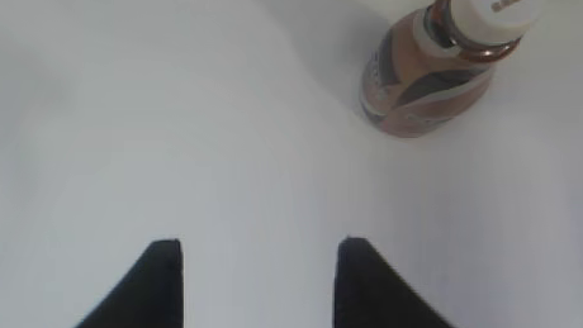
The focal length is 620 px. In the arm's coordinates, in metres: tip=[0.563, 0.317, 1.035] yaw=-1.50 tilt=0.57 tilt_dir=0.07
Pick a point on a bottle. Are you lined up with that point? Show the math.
Bottle: pixel (430, 70)
Spot straight below the gripper: (250, 262)
Error right in the image ≈ 0.080 m
Error up in the image ≈ 0.087 m
Image right, in the arm's axes = (cos(yaw), sin(yaw)) = (cos(-1.50), sin(-1.50)) = (0.071, -0.997)
Image up, in the arm's axes = (-sin(yaw), cos(yaw)) = (0.997, 0.071)
Move = error right × image right + error up × image up = 0.080 × (0.071, -0.997) + 0.087 × (0.997, 0.071) = (0.092, -0.074) m
Target = tip + move = (0.563, 0.317) + (0.092, -0.074) = (0.655, 0.243) m
Length of the move = √(0.092² + (-0.074)²) = 0.118 m
Lined up (within 0.02 m)? 0.118 ≥ 0.02, so no
